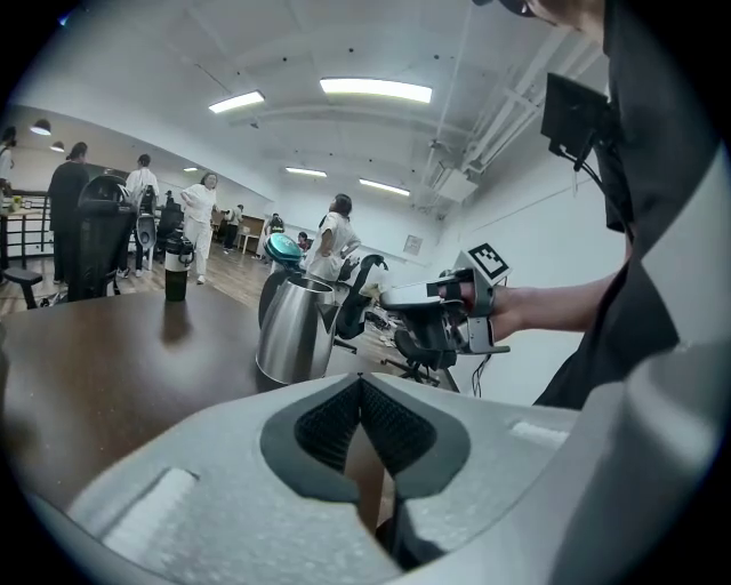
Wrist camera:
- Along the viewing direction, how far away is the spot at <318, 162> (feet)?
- 13.5 ft
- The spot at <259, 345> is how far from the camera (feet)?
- 1.0 ft
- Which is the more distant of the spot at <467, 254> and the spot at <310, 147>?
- The spot at <310, 147>
